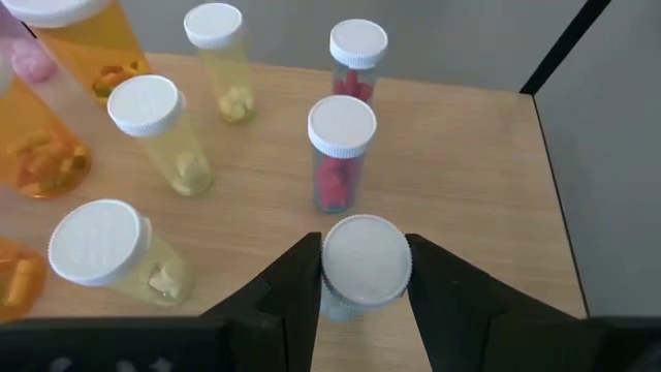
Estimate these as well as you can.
Can you tell me which is farther away, pixel (394, 94) or pixel (398, 176)? Answer: pixel (394, 94)
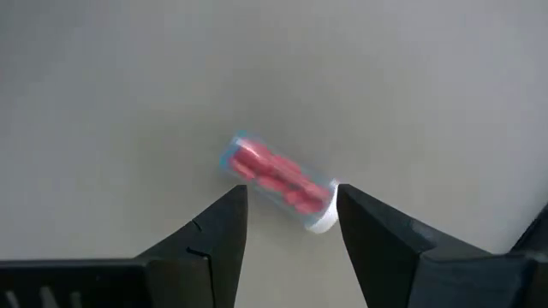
Can you tell me which is farther away, pixel (239, 246) or pixel (227, 13)? Answer: pixel (227, 13)
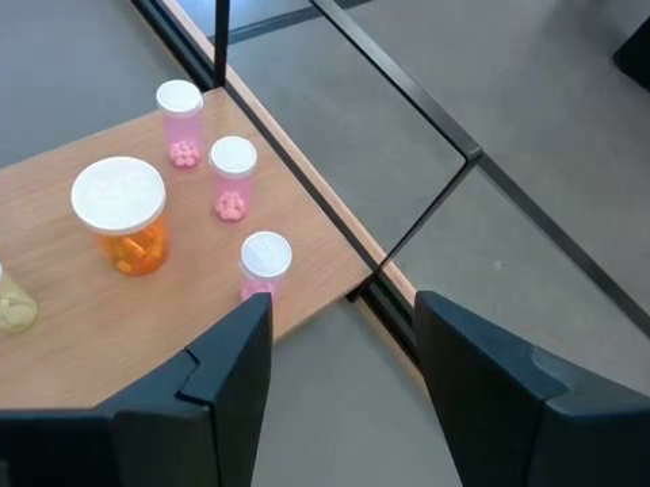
Can you tell me which is farther away, pixel (615, 371) or pixel (37, 236)? Answer: pixel (615, 371)
